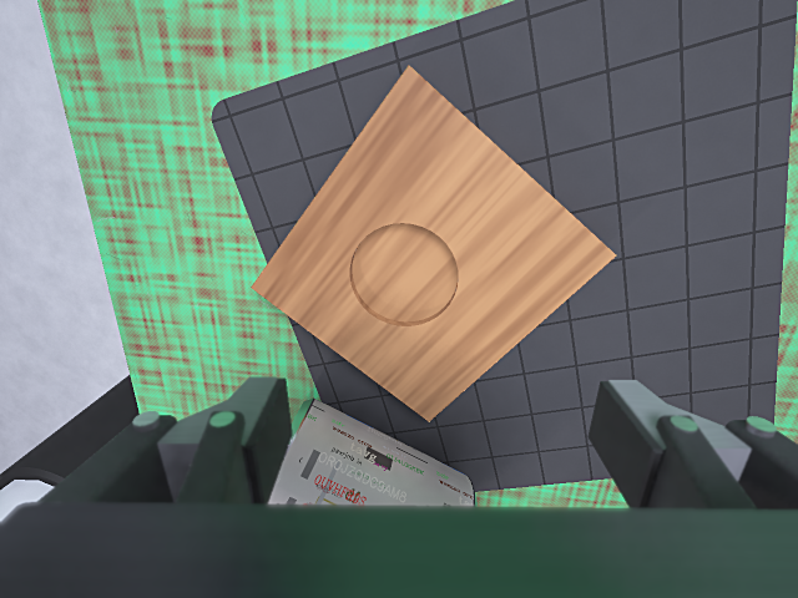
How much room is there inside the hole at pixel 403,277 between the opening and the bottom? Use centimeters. Roughly 0.5 cm.
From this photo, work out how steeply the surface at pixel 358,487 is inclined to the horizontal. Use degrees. Roughly 55 deg.
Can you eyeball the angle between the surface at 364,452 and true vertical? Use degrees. Roughly 9 deg.
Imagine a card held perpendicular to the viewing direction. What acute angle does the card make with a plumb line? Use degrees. Roughly 66 deg.
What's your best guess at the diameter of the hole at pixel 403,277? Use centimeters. Roughly 5.3 cm.
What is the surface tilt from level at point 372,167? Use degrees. Roughly 0 deg.
